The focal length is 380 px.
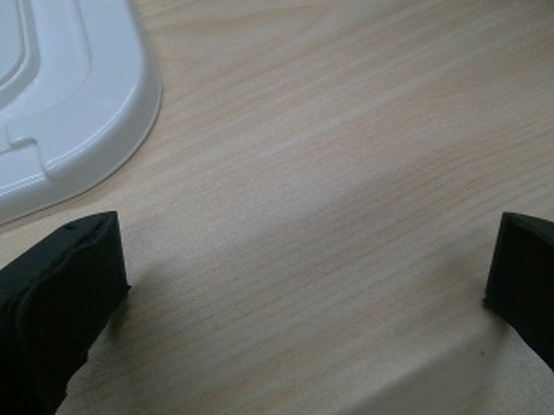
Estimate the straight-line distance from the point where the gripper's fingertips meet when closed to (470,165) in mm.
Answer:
56

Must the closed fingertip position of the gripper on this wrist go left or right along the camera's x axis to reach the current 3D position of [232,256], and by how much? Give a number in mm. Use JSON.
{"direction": "left", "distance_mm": 20}

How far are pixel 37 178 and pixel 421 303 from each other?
0.360 feet

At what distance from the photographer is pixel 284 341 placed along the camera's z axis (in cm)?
9.6

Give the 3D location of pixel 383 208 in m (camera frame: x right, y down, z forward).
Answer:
(0.031, 0.000, 0.111)

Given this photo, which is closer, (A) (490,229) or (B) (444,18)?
(A) (490,229)

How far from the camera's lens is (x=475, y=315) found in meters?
0.098

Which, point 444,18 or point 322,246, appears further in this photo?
point 444,18

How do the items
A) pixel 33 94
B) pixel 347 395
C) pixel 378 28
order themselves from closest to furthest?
1. pixel 347 395
2. pixel 33 94
3. pixel 378 28

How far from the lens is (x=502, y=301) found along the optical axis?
0.081 m

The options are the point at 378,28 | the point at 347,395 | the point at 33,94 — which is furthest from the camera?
the point at 378,28

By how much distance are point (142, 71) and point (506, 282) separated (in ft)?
0.374

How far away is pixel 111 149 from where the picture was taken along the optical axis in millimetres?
110

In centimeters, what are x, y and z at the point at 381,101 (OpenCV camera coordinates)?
(3.6, -3.6, 12.9)

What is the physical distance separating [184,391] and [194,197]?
5.3 centimetres

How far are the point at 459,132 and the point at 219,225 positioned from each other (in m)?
0.083

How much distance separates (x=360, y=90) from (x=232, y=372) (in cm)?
9.8

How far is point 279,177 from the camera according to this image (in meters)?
0.116

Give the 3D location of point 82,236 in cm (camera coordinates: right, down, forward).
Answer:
(-3.8, 0.6, 7.3)

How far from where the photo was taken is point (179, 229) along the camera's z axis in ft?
0.355

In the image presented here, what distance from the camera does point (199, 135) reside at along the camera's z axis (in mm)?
122

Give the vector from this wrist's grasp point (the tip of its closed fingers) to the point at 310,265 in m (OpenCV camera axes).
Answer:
(0.001, 0.008, -0.010)

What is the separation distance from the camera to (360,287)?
10.1 cm

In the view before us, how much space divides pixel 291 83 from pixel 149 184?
6.0cm

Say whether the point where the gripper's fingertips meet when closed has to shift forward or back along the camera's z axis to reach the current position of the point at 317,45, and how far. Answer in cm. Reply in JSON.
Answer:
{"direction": "forward", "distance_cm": 2.6}

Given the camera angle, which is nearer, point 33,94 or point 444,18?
point 33,94

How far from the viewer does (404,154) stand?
0.119 metres
